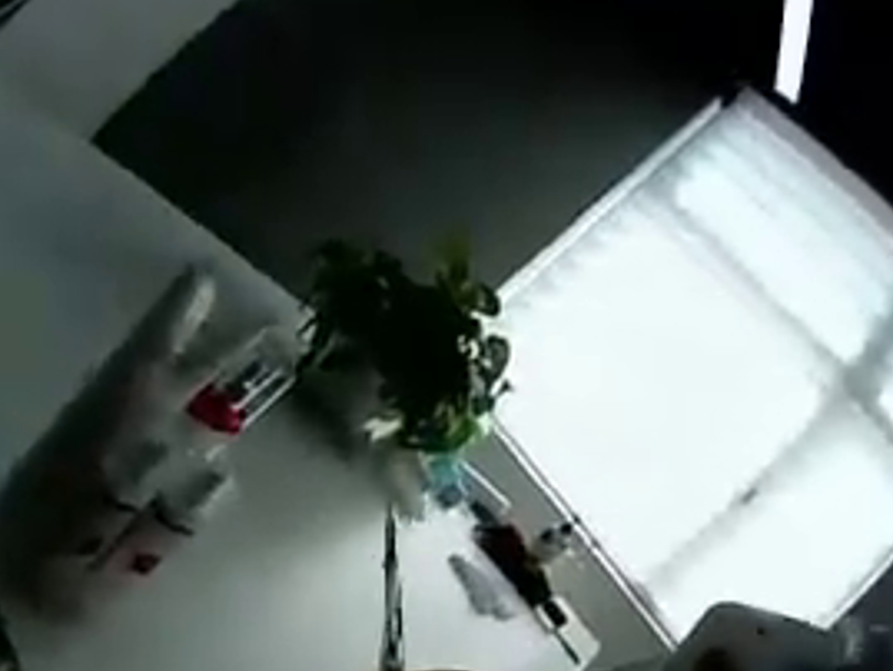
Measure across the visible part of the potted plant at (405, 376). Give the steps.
Actual size ≈ 28.8 cm
Edge pixels: (402, 445), (410, 273)
Size in the image = √((410 − 402)² + (445 − 273)²) = 172 px
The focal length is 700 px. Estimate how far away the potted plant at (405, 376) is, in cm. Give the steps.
Distance from the camera = focal length × actual size ÷ size in the image = 700 × 28.8 ÷ 172 = 117.2 cm
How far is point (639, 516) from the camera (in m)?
2.360
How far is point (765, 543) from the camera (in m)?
2.139
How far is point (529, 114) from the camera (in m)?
2.835
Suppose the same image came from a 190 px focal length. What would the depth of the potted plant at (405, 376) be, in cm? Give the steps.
Distance from the camera = focal length × actual size ÷ size in the image = 190 × 28.8 ÷ 172 = 31.8 cm
